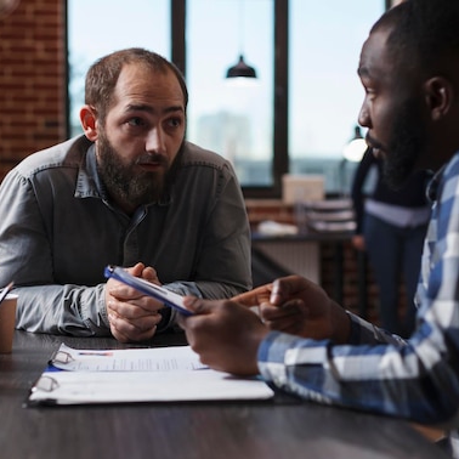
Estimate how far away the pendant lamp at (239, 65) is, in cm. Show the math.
Edges: (225, 75), (257, 76)
True span ≈ 18.7 cm
Apparent span = √((257 - 225)² + (76 - 75)²) = 32 px
Focal length ≈ 900 px
Depth = focal length · true span / apparent span = 900 · 18.7 / 32 = 525.9 cm
